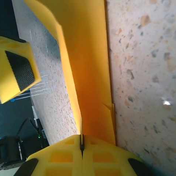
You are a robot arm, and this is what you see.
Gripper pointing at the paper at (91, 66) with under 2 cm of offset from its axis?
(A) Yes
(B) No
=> (B)
